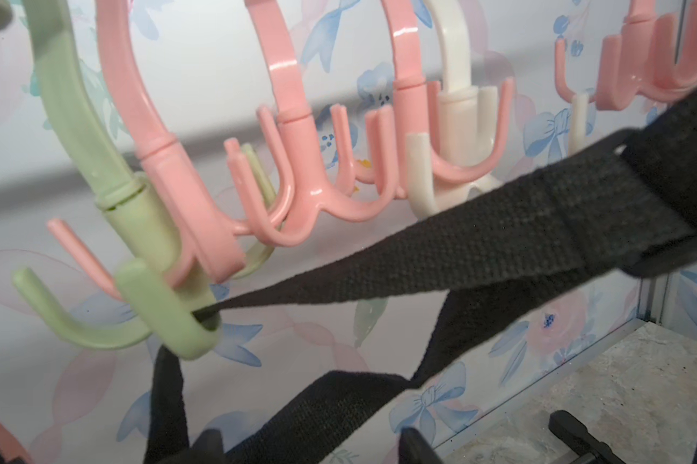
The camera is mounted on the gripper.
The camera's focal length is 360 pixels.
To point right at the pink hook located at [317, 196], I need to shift 0 centimeters to the right and 5 centimeters up.
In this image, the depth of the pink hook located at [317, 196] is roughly 12 centimeters.
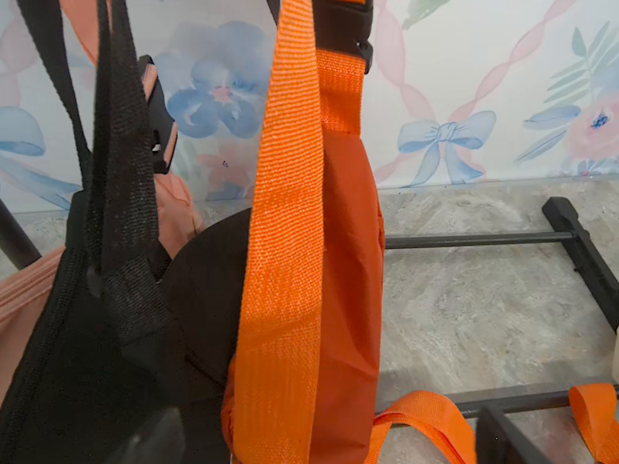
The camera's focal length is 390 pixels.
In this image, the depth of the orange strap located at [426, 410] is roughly 32 centimeters.
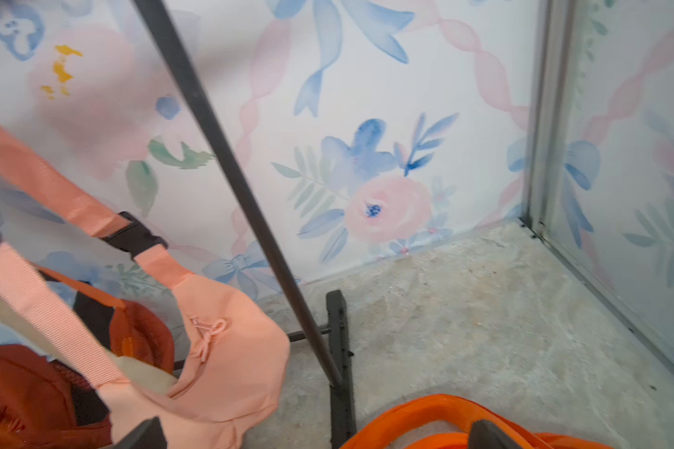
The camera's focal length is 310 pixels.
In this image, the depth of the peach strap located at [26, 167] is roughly 24 centimeters.
